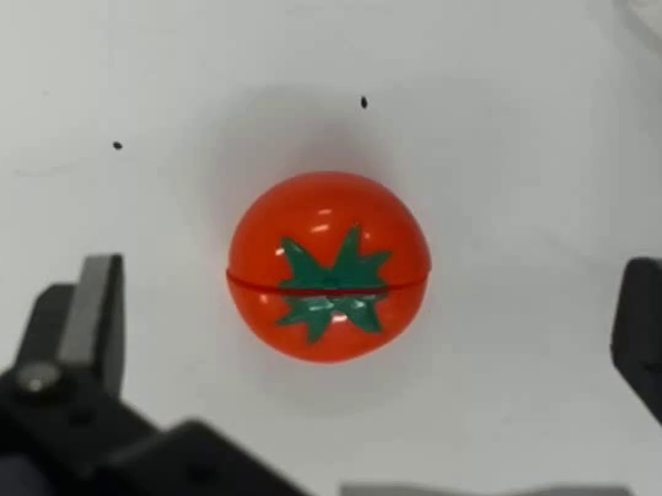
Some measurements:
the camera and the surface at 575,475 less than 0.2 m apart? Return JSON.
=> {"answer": false}
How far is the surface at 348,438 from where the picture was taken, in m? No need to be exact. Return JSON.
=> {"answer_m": 0.33}
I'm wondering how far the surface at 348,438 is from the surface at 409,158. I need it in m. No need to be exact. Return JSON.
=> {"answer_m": 0.10}
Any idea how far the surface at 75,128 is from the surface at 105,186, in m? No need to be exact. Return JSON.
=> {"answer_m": 0.02}
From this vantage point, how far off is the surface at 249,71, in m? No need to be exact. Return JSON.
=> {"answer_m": 0.29}
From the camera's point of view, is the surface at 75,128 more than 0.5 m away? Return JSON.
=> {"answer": false}
